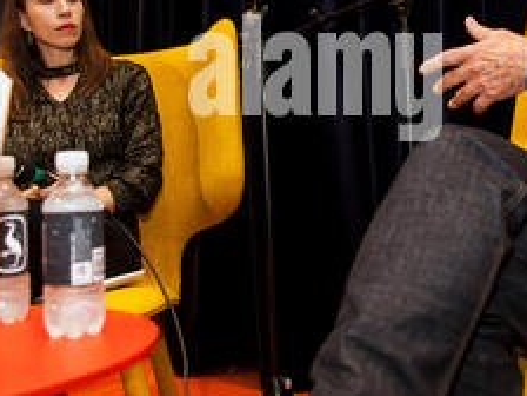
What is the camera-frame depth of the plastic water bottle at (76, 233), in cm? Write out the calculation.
Edge pixels: (73, 150), (73, 339)
Real size parallel to the image plane ≈ 23.8 cm
Size in pixels = 339 − 150 = 189 px
Focal length ≈ 710 px
Depth = focal length × real size ÷ size in pixels = 710 × 23.8 ÷ 189 = 89.4 cm
